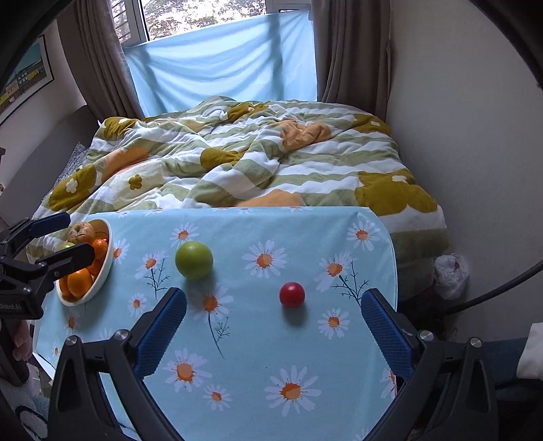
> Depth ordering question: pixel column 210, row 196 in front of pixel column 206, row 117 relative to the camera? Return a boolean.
true
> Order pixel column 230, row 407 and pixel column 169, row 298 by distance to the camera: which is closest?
pixel column 169, row 298
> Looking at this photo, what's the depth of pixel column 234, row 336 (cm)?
23.5
